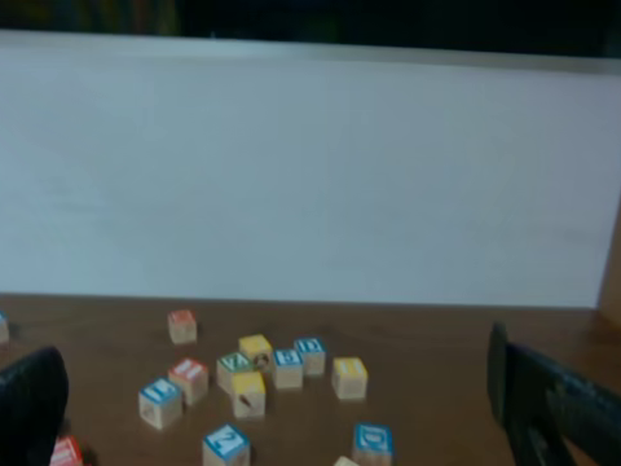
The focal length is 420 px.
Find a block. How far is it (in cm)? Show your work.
Pixel: (224, 442)
Edge pixels: (203, 445), (250, 445)
Span in pixels = 250 - 203 = 47 px
Actual span: about 3.9 cm
Depth = focal length * actual span / span in pixels = 420 * 3.9 / 47 = 34.9 cm
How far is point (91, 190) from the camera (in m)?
0.60
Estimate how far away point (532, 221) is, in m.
0.64
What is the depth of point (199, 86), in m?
0.57
